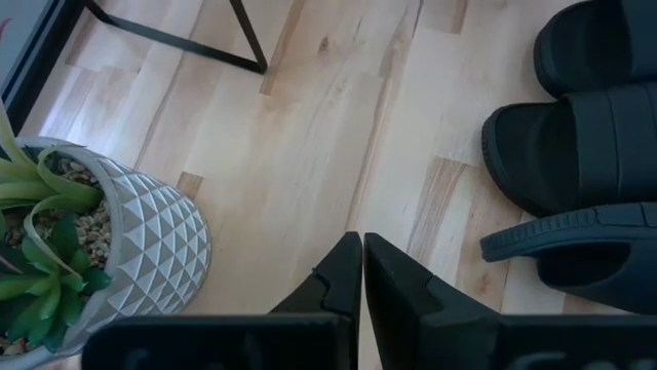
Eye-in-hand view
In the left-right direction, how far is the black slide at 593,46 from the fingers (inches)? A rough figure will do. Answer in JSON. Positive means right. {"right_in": 8}
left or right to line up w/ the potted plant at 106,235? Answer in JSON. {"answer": "left"}
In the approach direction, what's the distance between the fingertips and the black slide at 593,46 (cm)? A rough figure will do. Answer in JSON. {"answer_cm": 21}
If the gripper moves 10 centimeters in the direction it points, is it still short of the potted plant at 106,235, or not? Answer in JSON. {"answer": false}
